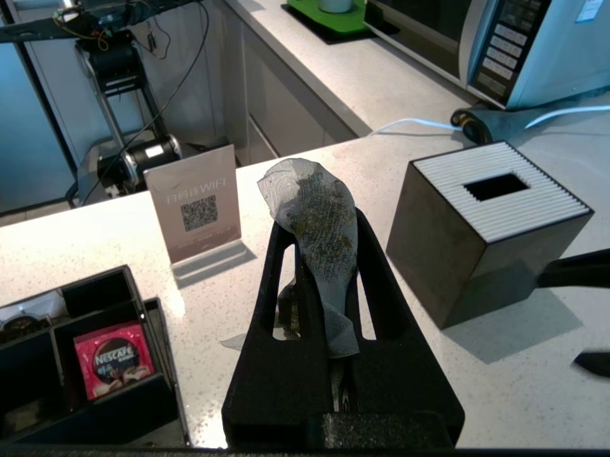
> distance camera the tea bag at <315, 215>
roughly 98 millimeters
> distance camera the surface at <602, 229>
roughly 614 millimeters
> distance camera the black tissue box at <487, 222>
roughly 402 millimeters
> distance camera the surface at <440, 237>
roughly 442 millimeters
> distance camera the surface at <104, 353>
roughly 396 millimeters
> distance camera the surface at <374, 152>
roughly 730 millimeters
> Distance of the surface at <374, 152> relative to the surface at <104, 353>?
roughly 525 millimeters
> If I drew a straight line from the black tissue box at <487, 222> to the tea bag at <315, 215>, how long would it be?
roughly 349 millimeters
